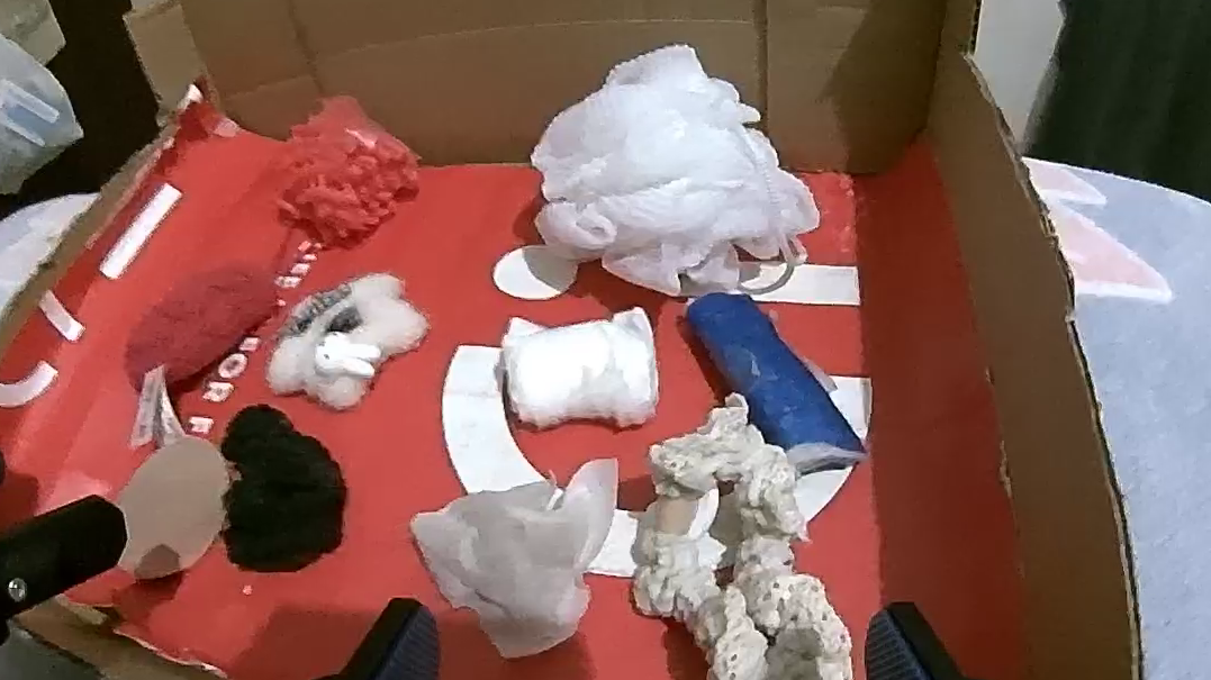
**Question:** After rotating the image 180 degrees, is the white roll at (581, 371) on the right or left of the blue roll at (773, 377)?
**Answer:** right

**Question:** After a horizontal mirror of the image, is the blue roll at (773, 377) found to the right or left of the white roll at (581, 371)?
**Answer:** left

